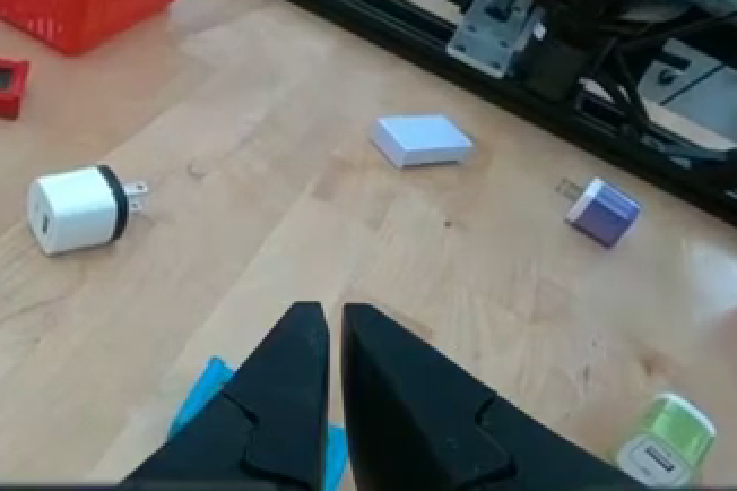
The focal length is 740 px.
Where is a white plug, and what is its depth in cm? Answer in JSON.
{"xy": [84, 202], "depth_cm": 30.7}
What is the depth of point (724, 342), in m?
0.425
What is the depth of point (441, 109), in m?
0.540
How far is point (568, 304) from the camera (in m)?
0.406
